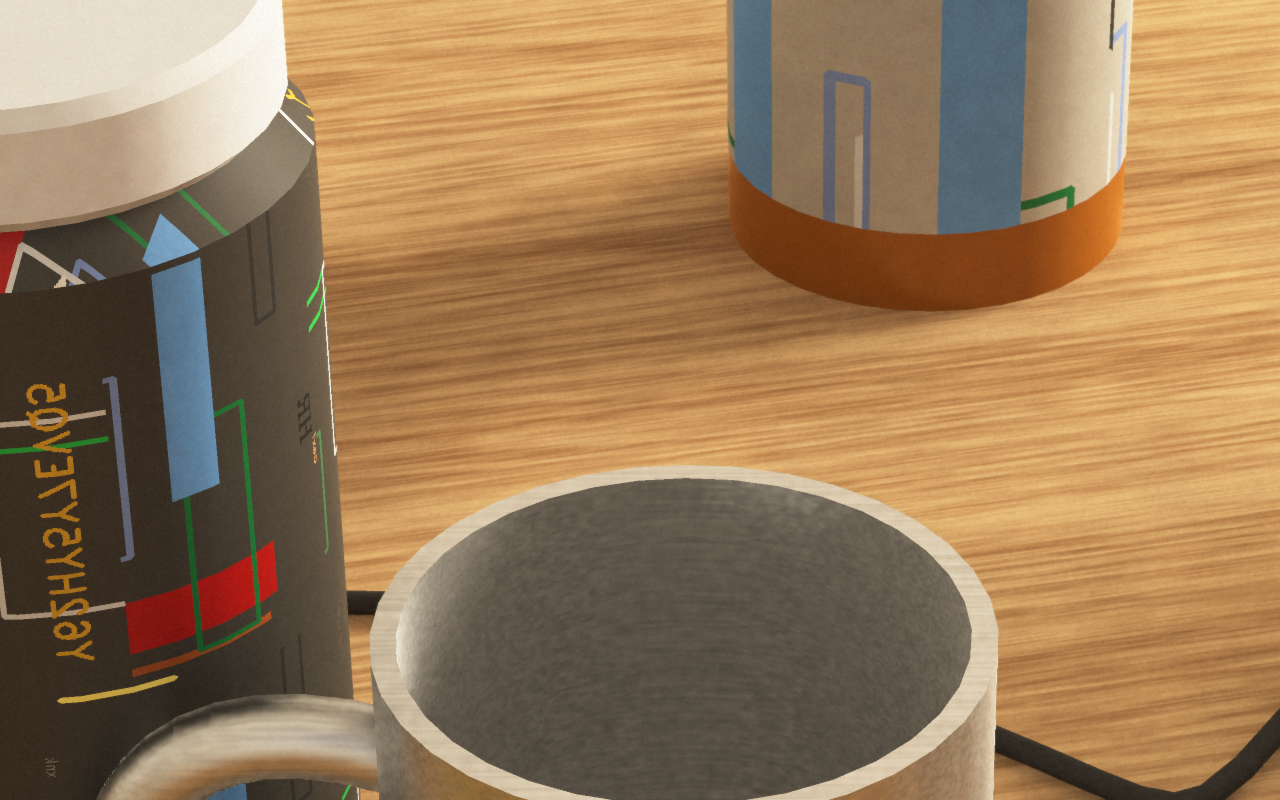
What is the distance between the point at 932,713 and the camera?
0.479 meters

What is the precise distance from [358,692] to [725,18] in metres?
0.234

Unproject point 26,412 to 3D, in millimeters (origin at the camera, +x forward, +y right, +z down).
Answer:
(449, -68, 1)

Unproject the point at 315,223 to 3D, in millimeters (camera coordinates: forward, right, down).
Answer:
(472, -38, -21)

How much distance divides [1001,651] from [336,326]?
146 mm

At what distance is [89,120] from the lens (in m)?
0.436

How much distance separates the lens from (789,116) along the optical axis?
2.226ft

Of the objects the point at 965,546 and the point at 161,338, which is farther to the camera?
the point at 965,546

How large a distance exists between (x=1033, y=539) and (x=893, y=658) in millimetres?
145

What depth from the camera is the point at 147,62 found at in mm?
444

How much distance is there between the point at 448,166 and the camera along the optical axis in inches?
28.94

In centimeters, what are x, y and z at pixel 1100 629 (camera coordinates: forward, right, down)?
(60.3, 6.9, 3.4)

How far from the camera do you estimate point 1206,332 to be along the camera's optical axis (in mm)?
678

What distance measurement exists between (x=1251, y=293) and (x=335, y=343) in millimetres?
157

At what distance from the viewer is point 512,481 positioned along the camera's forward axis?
642 millimetres

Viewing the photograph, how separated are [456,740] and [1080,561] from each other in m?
0.162

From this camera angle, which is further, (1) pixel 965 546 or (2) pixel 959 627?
(1) pixel 965 546

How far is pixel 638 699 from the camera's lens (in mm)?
500

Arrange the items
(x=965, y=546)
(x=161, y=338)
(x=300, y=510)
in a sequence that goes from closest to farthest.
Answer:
(x=161, y=338) → (x=300, y=510) → (x=965, y=546)

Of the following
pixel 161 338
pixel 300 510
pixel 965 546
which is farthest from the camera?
pixel 965 546

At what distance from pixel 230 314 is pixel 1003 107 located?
24.0 cm

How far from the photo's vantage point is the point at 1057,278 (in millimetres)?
691
